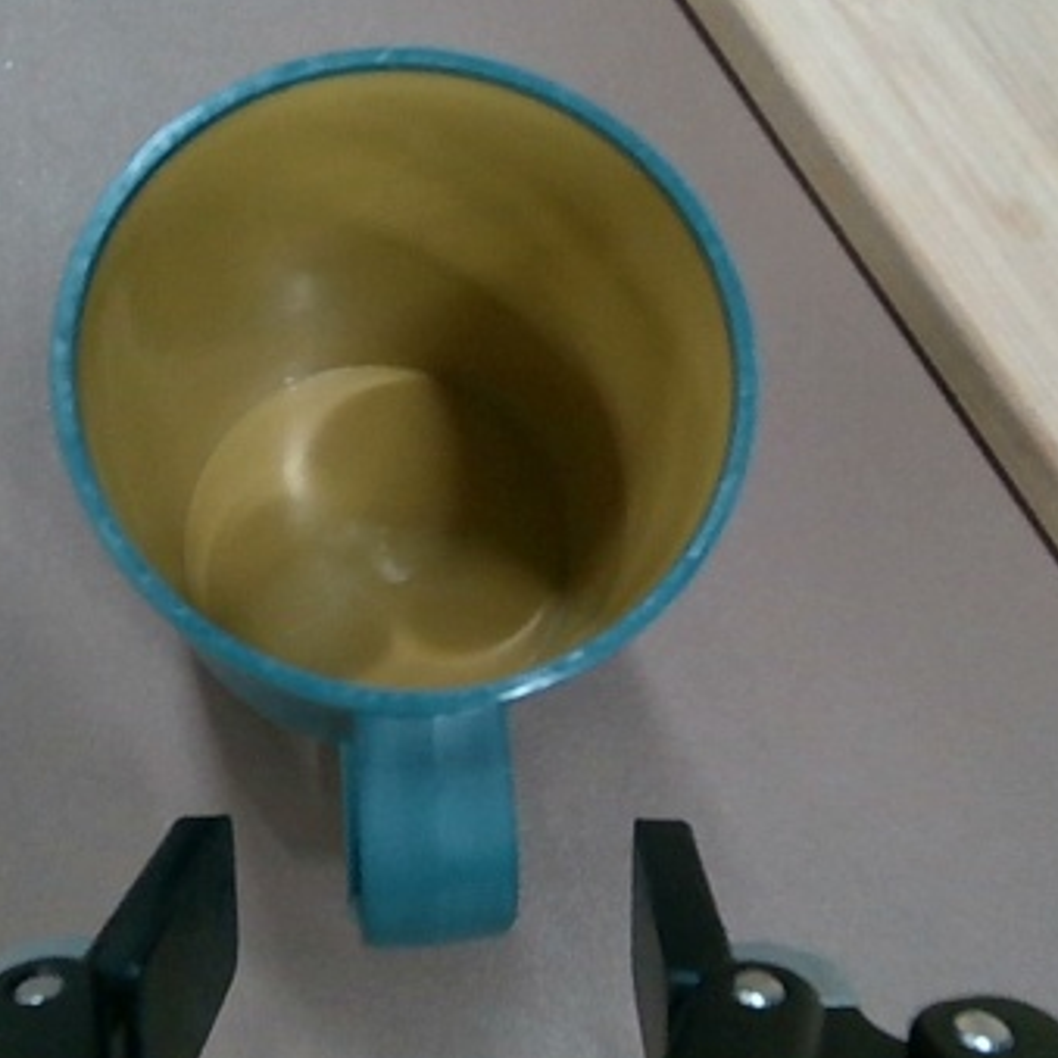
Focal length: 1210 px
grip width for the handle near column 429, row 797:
2.0 centimeters
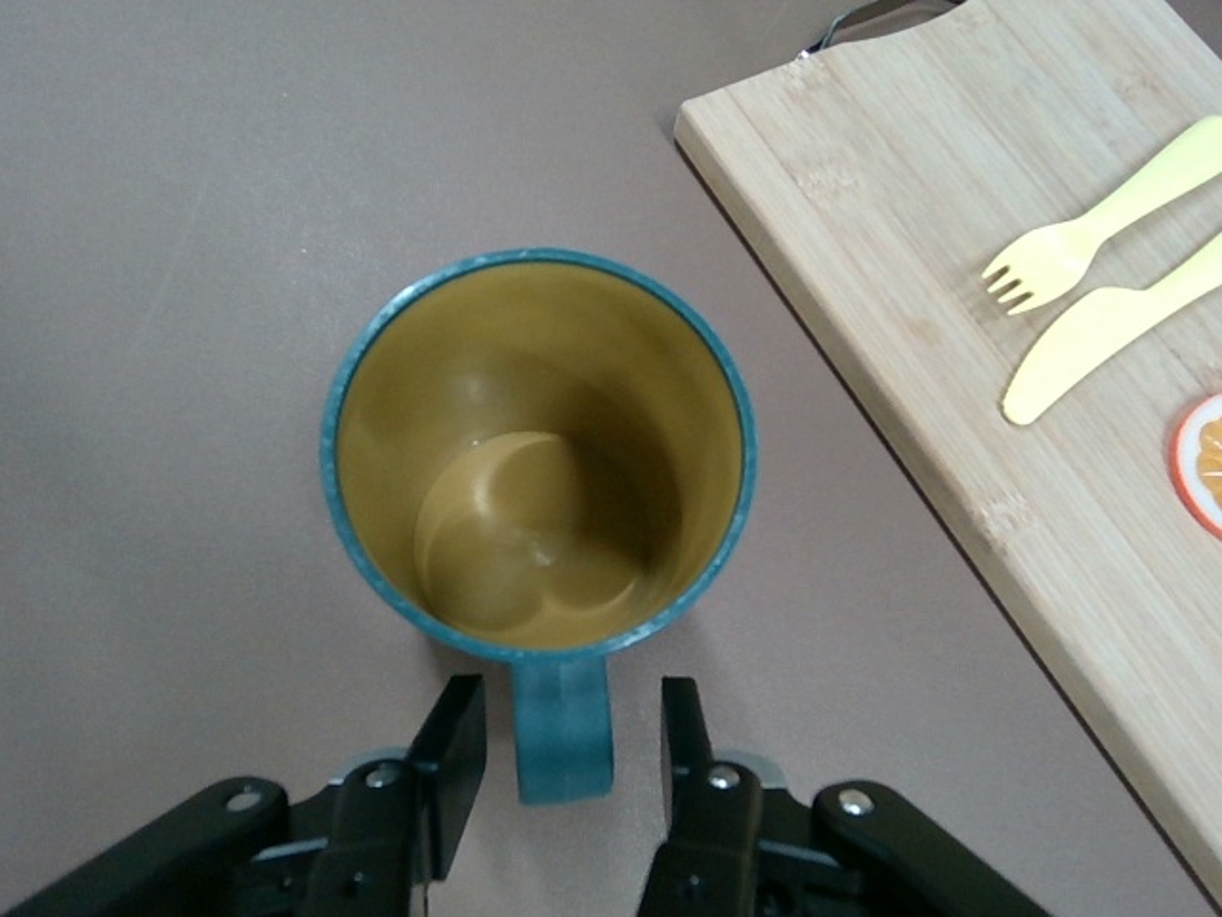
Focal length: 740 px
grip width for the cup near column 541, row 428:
7.8 centimeters
